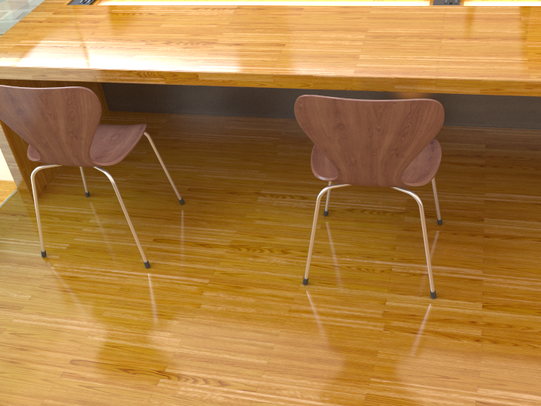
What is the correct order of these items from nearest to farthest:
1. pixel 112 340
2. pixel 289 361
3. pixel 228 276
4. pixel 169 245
1. pixel 289 361
2. pixel 112 340
3. pixel 228 276
4. pixel 169 245

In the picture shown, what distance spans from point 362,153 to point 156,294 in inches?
33.8

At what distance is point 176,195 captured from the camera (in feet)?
8.71

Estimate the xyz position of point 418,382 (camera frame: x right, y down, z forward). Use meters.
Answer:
(0.41, 0.50, 1.85)

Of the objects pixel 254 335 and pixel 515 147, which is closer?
pixel 254 335

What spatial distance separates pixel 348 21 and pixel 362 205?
65 centimetres

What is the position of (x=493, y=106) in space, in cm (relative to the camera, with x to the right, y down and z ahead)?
(91, -39, 275)

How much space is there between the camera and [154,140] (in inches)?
118

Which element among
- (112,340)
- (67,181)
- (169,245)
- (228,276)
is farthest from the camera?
(67,181)

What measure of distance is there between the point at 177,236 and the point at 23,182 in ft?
2.26

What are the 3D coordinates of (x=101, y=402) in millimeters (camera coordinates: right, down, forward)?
(-485, 572, 1900)

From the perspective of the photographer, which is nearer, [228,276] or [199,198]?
[228,276]

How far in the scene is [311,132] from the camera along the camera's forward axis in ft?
6.05

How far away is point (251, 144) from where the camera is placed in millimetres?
2894

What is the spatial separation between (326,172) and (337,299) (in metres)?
0.42

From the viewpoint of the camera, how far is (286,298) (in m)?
2.15

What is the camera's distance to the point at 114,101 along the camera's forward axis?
321cm

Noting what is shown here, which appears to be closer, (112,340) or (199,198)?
(112,340)

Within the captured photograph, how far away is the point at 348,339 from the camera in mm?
1992

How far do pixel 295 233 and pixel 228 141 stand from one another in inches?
27.7

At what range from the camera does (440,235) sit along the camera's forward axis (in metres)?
2.32

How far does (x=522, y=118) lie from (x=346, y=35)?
95cm

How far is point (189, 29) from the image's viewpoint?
7.89 feet
